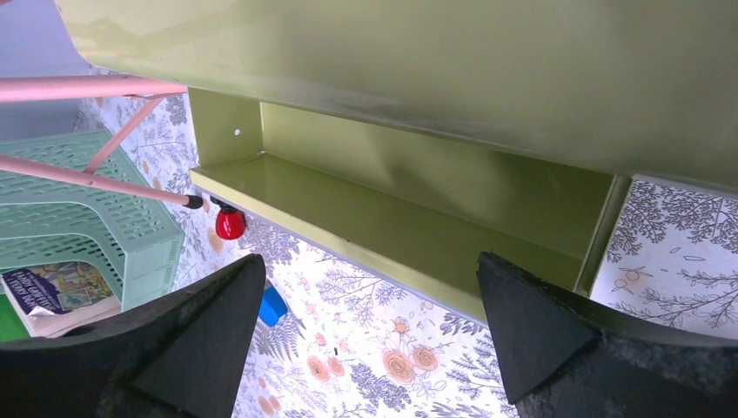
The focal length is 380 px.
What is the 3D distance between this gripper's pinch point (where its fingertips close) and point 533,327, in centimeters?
6.8

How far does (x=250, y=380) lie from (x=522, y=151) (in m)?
0.678

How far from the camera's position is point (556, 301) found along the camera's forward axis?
91 mm

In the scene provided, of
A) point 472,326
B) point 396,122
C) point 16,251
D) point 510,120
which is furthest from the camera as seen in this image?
point 16,251

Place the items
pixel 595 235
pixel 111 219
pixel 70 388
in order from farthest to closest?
pixel 111 219
pixel 595 235
pixel 70 388

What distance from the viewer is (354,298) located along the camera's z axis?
407 mm

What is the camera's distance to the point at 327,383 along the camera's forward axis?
1.626 ft

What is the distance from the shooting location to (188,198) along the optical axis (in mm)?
519

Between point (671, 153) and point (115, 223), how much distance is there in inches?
26.42

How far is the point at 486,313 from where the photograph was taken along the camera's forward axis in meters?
0.136

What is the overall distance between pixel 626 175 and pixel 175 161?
1.936 feet

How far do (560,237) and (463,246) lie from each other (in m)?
0.046

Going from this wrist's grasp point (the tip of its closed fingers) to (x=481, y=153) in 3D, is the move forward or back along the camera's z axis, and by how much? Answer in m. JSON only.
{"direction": "forward", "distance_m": 0.038}

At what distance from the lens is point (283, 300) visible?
49.4 centimetres

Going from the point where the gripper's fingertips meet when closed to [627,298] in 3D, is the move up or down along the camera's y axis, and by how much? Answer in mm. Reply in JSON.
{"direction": "down", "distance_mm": 37}

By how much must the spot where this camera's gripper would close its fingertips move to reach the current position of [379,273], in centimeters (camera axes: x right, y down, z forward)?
(0.4, 1.0, 2.9)

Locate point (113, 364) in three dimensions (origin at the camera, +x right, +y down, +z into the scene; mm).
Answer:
(-44, 26, 63)

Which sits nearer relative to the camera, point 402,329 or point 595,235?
point 595,235

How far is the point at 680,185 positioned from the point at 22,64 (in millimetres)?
790

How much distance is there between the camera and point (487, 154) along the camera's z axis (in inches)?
7.33

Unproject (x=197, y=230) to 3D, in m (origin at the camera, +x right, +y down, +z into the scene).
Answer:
(-0.272, 0.026, 0.581)

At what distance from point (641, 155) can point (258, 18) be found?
4.06 inches

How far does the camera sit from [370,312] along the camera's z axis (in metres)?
0.398

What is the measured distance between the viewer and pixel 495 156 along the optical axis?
0.603 feet

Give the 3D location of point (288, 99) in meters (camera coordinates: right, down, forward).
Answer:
(-0.028, -0.037, 0.123)

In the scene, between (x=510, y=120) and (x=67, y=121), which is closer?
(x=510, y=120)

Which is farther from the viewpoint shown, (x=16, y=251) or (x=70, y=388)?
(x=16, y=251)
